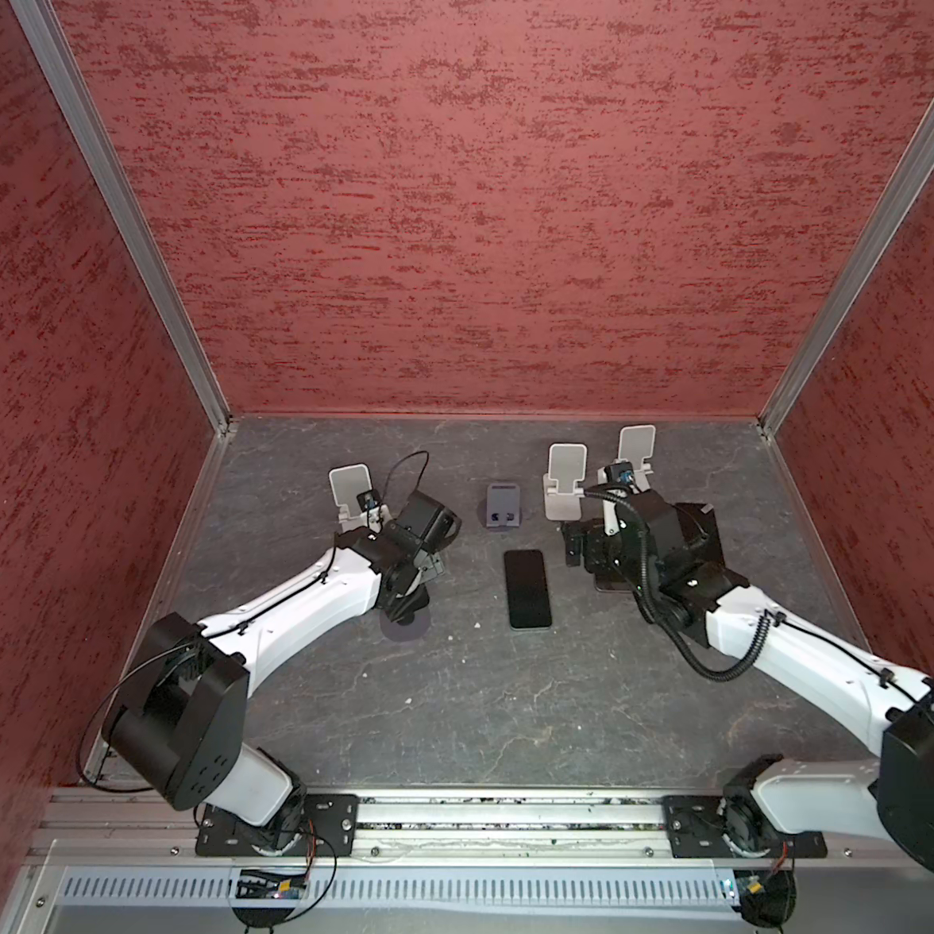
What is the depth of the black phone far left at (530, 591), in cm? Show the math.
True span: about 12.6 cm
Edges: (530, 555), (530, 627)
Span in the image = 627 - 555 = 72 px
Focal length: about 580 px
Distance from the camera = focal length * true span / span in the image = 580 * 12.6 / 72 = 101.5 cm
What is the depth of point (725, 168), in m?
0.862
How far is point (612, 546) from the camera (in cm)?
74.8
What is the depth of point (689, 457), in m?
1.175
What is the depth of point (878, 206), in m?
0.906
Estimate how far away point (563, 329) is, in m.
1.085
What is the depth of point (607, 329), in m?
1.085
